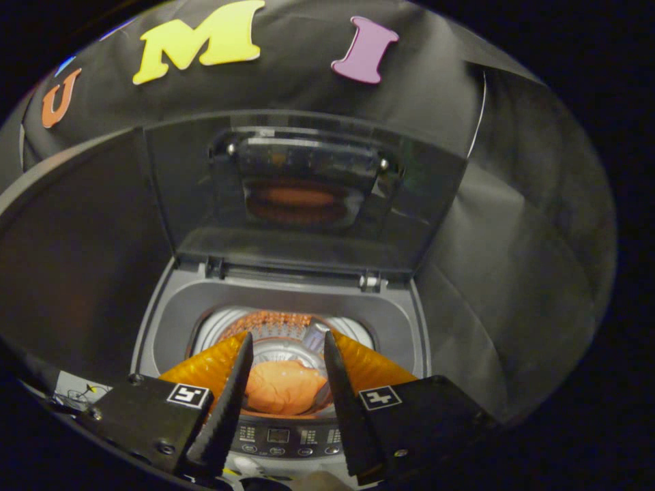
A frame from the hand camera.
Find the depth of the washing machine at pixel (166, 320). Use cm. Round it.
21 centimeters
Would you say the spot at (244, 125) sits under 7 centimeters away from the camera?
no
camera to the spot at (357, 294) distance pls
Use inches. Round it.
12 inches
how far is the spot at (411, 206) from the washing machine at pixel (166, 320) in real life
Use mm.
350 millimeters
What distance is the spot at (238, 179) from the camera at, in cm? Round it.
20 centimeters
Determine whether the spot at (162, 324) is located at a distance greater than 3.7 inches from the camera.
yes
